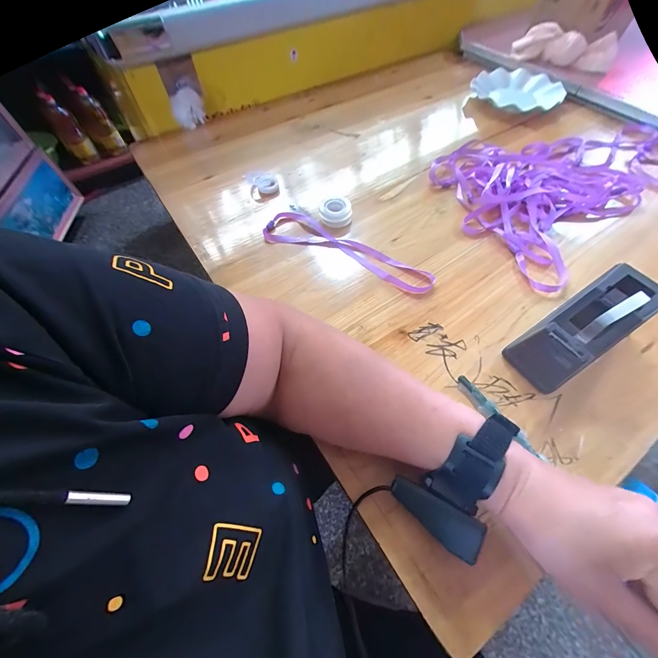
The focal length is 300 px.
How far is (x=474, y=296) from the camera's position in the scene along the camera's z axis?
0.377 m

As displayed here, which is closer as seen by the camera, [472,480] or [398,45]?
[472,480]

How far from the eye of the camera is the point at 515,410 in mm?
306

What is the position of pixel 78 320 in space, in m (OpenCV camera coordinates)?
(-0.122, -0.004, 0.144)

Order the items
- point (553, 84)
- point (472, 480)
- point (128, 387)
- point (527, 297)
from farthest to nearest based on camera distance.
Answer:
point (553, 84)
point (527, 297)
point (472, 480)
point (128, 387)

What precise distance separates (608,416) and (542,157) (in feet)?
1.527

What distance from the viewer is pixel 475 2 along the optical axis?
0.902 meters

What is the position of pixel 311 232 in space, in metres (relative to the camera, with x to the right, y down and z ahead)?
(-0.027, -0.149, 0.454)

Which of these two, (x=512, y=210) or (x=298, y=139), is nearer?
(x=512, y=210)

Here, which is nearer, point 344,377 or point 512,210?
point 344,377

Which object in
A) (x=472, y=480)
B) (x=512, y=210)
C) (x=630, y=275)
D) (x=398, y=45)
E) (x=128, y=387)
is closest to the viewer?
(x=128, y=387)

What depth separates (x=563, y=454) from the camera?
0.284m

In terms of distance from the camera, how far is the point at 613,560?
0.564 feet

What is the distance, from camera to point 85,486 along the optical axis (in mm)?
127

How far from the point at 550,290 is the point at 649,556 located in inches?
11.70

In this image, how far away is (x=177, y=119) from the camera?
1.948 ft

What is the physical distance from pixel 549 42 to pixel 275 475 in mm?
1035

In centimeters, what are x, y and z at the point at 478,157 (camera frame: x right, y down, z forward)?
(26.2, -30.1, 51.8)

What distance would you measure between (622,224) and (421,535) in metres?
0.543

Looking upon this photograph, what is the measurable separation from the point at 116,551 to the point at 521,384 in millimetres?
359

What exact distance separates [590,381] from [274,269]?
15.50 inches

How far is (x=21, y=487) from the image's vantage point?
109 millimetres

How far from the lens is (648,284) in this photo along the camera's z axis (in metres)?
0.304
